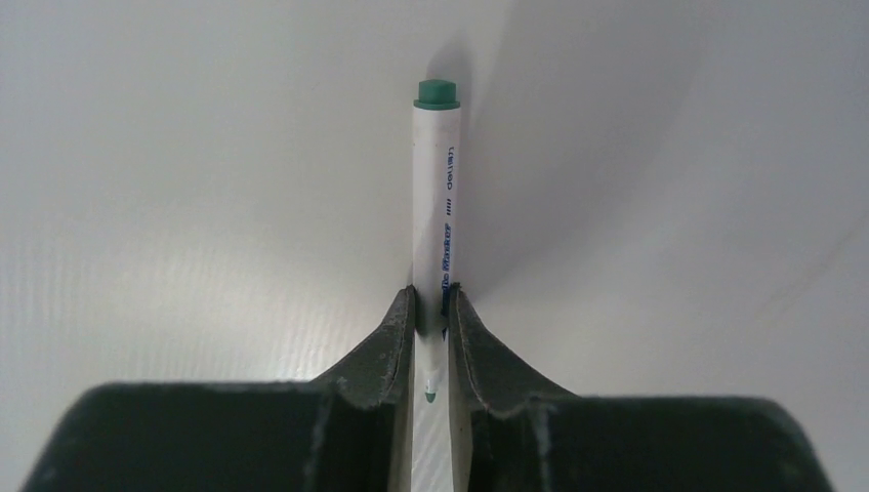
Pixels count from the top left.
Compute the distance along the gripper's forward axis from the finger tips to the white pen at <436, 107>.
About 24 mm.
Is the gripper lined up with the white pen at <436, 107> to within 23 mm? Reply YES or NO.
NO.
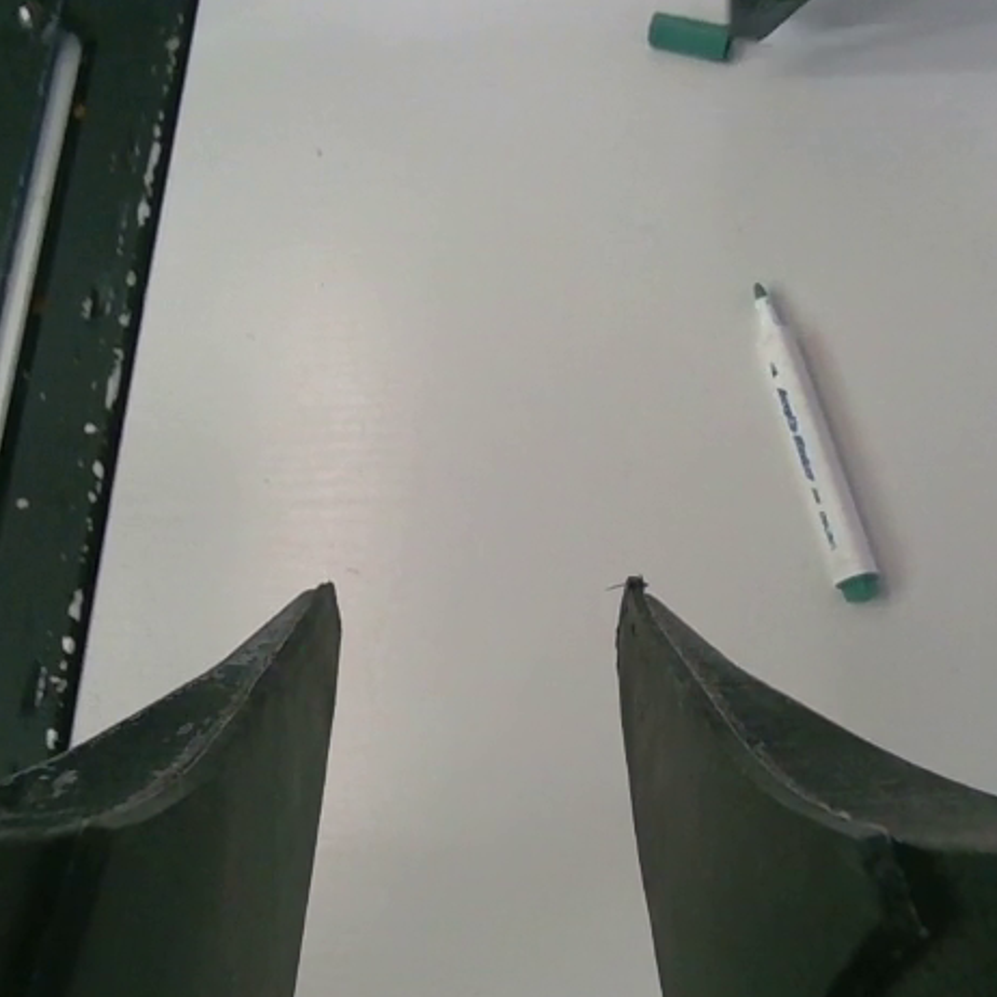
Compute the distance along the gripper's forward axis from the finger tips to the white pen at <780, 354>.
About 152 mm.
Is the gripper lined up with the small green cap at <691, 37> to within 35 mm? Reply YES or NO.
NO.
